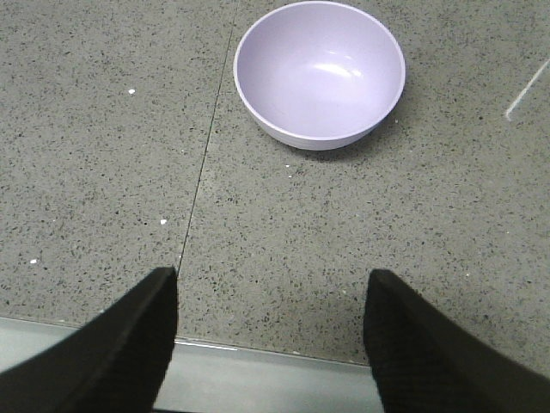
| fingertip distance (the bowl) | 0.30 m |
